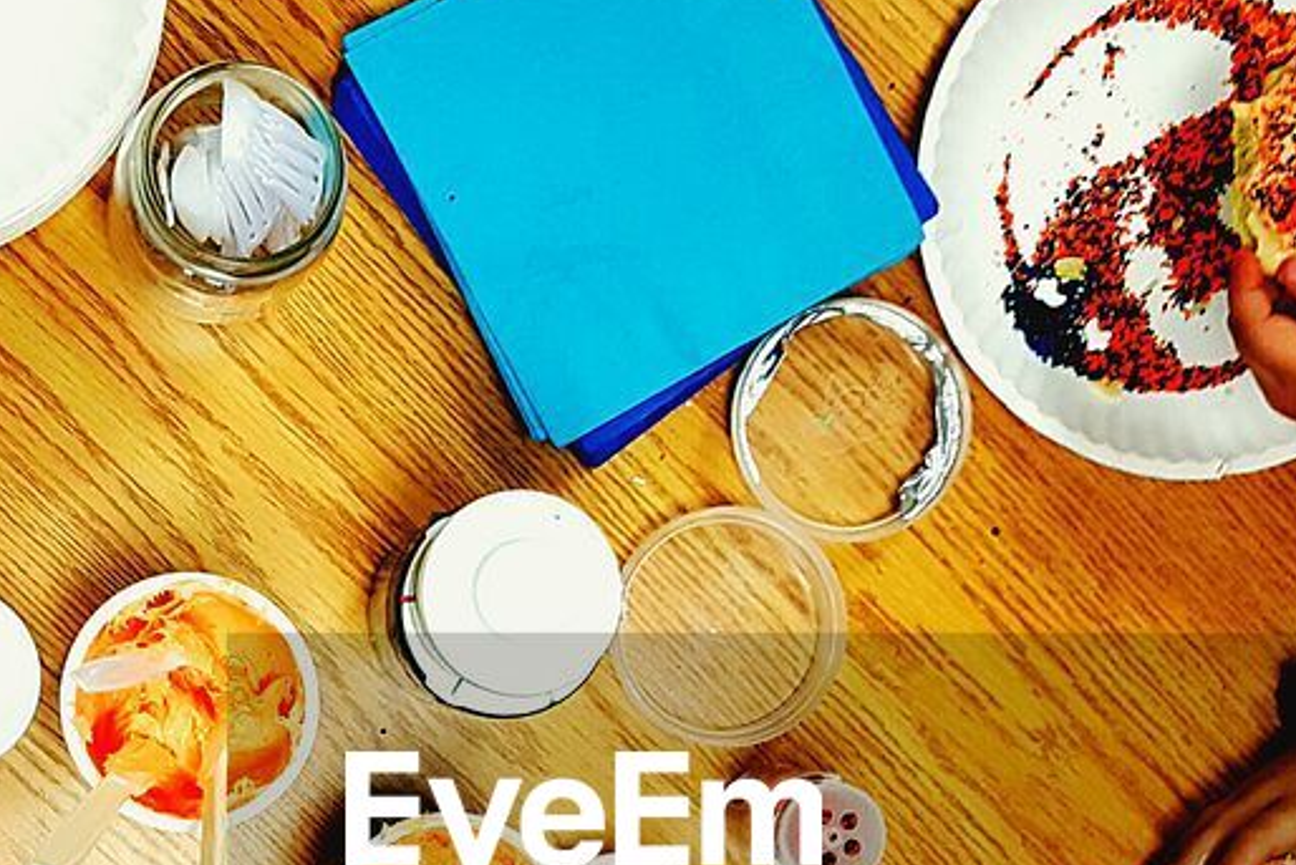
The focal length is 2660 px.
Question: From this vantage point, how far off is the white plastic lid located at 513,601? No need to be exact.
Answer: 38 in

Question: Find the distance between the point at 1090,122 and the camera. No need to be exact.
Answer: 42 in

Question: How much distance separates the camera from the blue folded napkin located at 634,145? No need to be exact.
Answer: 40 in

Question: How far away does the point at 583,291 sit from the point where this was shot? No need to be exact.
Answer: 40 in

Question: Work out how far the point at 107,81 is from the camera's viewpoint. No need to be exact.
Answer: 38 in

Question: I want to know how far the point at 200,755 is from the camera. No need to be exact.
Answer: 39 in

